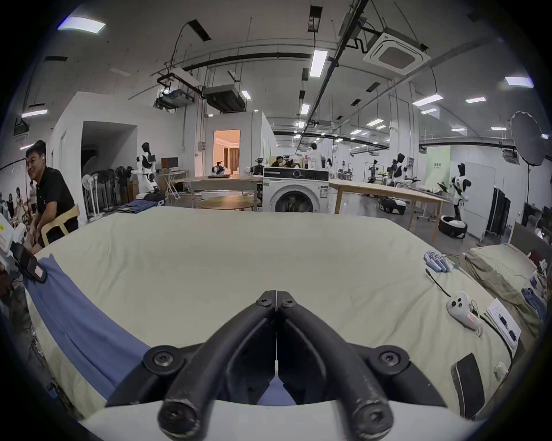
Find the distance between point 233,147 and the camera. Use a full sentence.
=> As far as I can tell, point 233,147 is 21.3ft from the camera.
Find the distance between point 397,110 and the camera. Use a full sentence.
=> As far as I can tell, point 397,110 is 13.8ft from the camera.
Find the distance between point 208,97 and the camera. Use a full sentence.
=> As far as I can tell, point 208,97 is 13.3ft from the camera.
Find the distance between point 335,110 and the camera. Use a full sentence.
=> As far as I can tell, point 335,110 is 23.9ft from the camera.
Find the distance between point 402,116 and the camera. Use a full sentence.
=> As far as I can tell, point 402,116 is 13.8ft from the camera.
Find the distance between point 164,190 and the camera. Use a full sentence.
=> As far as I can tell, point 164,190 is 13.2ft from the camera.
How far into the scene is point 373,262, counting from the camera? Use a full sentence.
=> The distance from the camera to point 373,262 comes out to 1.5ft.
